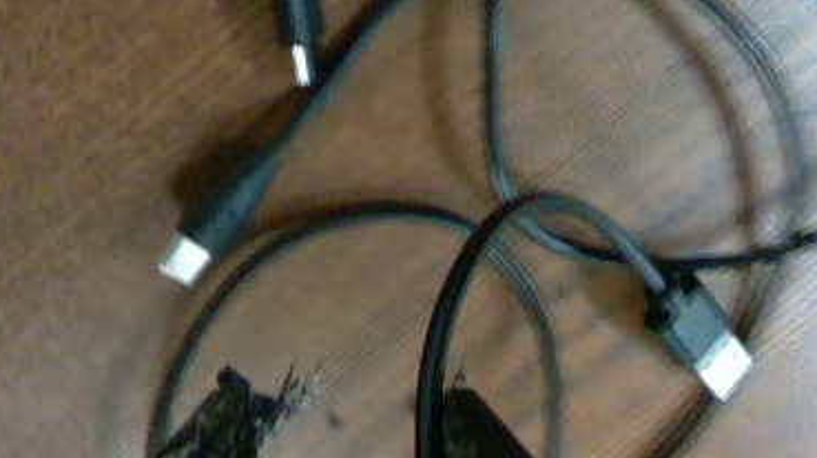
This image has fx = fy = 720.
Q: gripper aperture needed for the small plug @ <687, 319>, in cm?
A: 1.5 cm
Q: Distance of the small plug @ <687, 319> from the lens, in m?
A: 0.155 m
